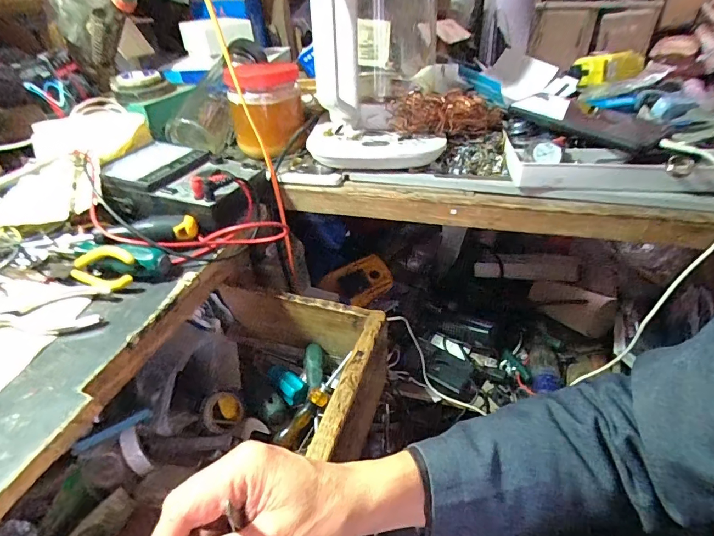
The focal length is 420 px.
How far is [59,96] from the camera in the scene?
53.5 cm

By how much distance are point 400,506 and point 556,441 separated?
0.130m

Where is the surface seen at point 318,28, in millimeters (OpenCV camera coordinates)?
(-42, -255, 453)

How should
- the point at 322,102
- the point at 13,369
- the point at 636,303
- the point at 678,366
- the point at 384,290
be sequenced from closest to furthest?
the point at 678,366 → the point at 13,369 → the point at 322,102 → the point at 636,303 → the point at 384,290

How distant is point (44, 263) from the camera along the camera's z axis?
1.363 feet

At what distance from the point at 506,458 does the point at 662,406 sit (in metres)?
0.114

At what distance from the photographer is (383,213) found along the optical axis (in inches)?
19.51

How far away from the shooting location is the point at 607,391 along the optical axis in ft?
1.149

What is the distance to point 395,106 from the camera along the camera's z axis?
0.502m

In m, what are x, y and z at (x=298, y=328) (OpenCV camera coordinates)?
(-0.071, 0.074, 0.518)

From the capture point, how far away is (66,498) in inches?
15.59

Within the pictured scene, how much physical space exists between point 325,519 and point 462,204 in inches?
13.11

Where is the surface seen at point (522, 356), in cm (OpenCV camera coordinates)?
(29.3, 15.7, 75.1)

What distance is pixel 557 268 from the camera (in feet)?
2.531

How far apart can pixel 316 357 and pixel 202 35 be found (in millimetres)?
585

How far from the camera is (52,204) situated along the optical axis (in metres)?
0.453

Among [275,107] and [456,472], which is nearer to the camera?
[456,472]

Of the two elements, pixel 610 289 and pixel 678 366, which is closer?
pixel 678 366

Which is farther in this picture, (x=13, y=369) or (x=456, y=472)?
(x=13, y=369)

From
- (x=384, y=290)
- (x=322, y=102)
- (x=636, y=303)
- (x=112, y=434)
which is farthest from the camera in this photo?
(x=384, y=290)

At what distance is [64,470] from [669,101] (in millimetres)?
751

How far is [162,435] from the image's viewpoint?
1.495 ft

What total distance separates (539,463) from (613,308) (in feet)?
1.562
